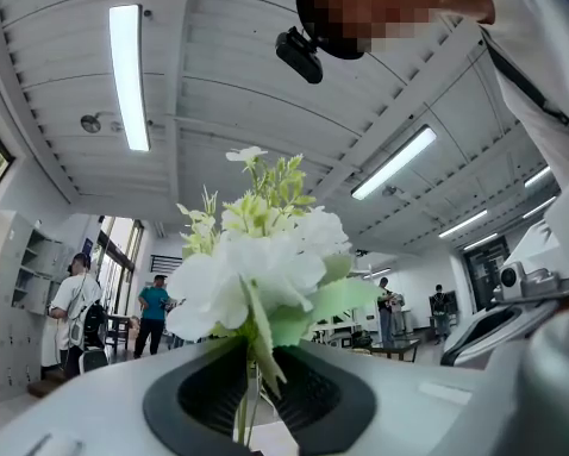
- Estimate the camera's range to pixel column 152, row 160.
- 181cm
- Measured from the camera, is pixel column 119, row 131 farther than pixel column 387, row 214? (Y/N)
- N
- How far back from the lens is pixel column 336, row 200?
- 301cm
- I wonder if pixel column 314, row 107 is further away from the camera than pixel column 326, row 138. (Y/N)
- N
